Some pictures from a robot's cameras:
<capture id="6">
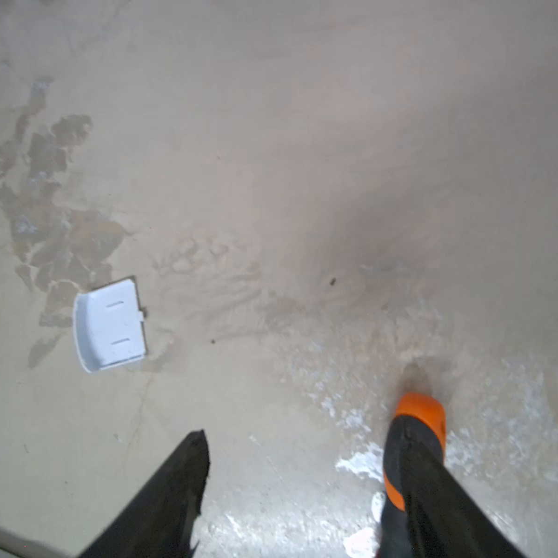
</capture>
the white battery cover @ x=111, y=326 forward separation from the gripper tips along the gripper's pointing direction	11cm
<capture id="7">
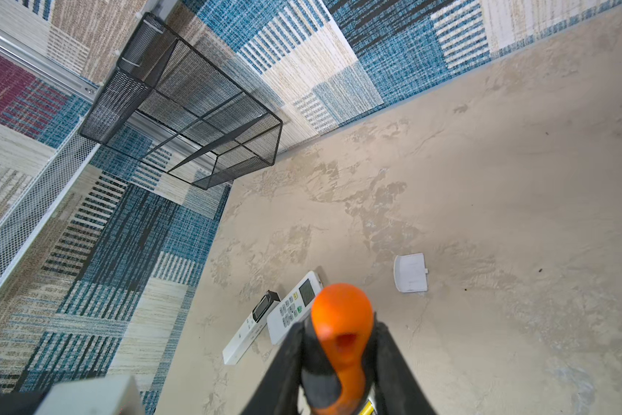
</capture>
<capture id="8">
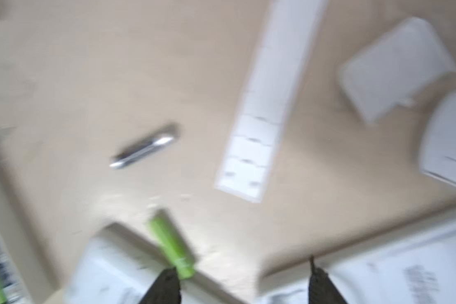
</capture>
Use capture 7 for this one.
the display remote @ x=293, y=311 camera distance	44cm
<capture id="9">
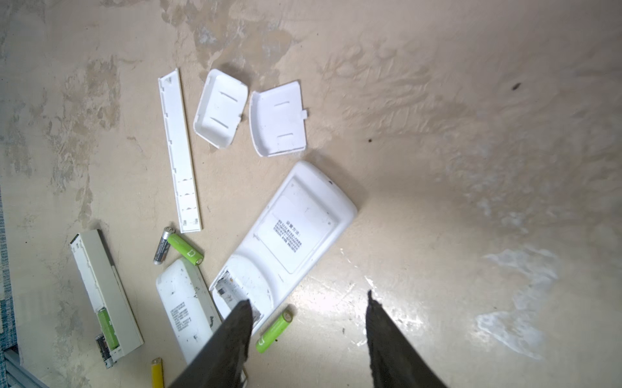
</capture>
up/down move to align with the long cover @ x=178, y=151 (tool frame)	up by 2cm
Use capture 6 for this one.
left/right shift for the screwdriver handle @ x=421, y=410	right by 5cm
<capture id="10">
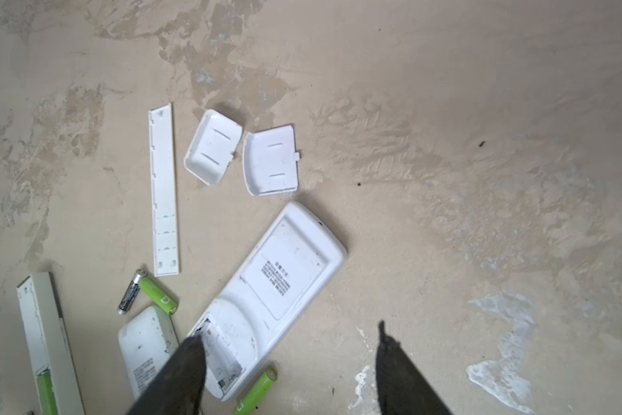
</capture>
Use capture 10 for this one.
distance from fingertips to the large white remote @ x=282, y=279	14cm
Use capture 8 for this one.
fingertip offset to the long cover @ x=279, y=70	right by 3cm, up by 4cm, forward by 11cm
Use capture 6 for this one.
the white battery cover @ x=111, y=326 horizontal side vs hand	left
